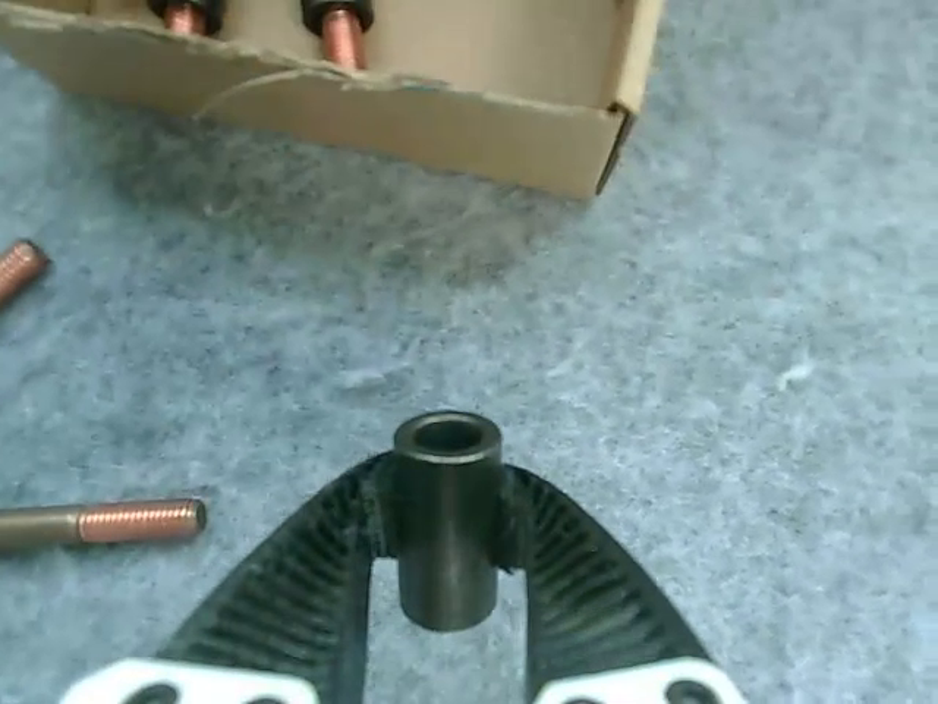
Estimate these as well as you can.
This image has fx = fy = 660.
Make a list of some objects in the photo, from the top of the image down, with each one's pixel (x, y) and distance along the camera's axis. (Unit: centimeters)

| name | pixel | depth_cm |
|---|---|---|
| copper threaded bolt | [342, 38] | 16.9 |
| brown cardboard box | [541, 94] | 17.8 |
| copper threaded bolt | [21, 264] | 17.5 |
| copper threaded bolt | [183, 518] | 16.8 |

